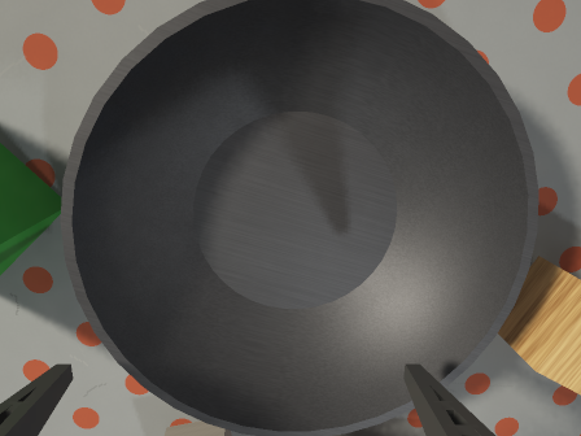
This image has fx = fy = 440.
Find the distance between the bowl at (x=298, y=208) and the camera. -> 15.3 cm
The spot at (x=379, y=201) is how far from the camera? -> 15.4 cm
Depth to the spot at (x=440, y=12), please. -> 14.3 cm
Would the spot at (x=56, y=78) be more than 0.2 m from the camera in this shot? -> No
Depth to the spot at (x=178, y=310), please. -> 14.8 cm
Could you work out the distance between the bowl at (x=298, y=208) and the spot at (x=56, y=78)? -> 8.8 cm
